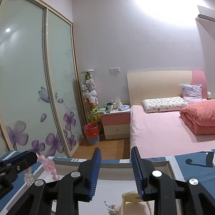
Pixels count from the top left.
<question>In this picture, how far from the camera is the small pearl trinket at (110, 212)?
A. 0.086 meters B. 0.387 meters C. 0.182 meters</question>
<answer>C</answer>
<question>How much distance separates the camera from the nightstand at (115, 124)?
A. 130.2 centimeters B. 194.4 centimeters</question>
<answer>B</answer>
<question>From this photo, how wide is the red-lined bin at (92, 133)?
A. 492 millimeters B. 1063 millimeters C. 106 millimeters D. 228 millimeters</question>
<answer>D</answer>
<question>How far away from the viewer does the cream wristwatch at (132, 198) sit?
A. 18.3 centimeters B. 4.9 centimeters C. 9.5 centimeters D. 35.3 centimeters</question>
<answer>A</answer>
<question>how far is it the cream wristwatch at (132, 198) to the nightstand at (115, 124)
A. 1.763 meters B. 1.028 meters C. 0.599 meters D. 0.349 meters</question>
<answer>A</answer>
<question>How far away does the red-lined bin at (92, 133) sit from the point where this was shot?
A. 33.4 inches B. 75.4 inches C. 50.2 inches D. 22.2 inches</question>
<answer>B</answer>
